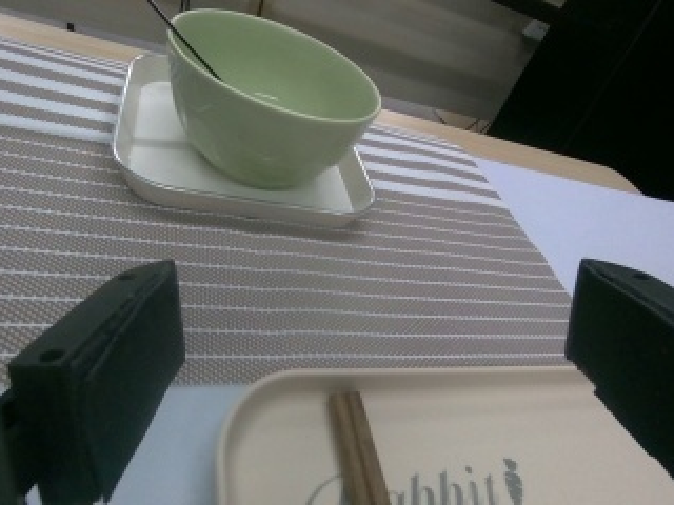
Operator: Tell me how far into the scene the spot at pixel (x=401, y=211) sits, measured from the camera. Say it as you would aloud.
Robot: thirty-two centimetres
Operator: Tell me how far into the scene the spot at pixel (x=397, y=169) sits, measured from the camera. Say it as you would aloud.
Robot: thirty-six centimetres
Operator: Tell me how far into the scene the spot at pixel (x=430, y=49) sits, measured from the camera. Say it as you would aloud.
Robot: one hundred sixty-one centimetres
